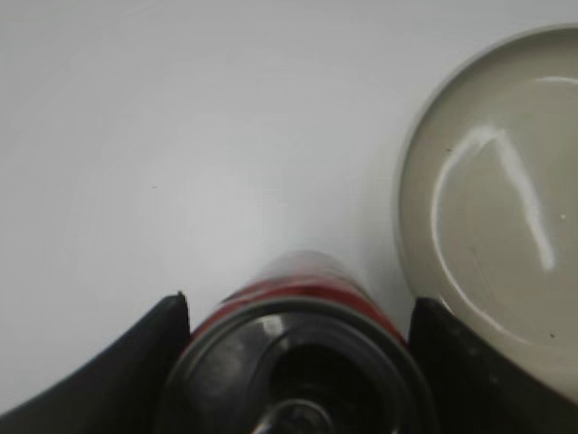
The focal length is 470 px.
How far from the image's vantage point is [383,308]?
25.4 centimetres

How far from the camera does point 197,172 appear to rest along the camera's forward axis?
26.9 centimetres

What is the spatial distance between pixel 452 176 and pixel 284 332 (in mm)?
191

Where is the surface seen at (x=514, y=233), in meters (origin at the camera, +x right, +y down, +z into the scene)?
(0.116, 0.009, 0.246)

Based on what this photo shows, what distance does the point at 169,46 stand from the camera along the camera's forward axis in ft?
0.918

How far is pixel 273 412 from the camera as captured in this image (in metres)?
0.084

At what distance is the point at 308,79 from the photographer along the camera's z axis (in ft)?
0.894

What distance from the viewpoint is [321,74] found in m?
0.273

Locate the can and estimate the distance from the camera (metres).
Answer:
[297,378], 0.087 metres

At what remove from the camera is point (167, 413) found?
89 millimetres

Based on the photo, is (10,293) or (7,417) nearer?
(7,417)

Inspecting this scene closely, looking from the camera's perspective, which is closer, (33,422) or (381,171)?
(33,422)

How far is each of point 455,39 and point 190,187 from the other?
0.566ft

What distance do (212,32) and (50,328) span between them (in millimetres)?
190

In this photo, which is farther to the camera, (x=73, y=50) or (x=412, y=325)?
(x=73, y=50)

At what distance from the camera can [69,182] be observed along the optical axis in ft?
0.892

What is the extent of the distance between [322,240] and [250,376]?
0.577 ft

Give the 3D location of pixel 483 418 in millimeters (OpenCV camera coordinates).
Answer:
(32, 33, 79)
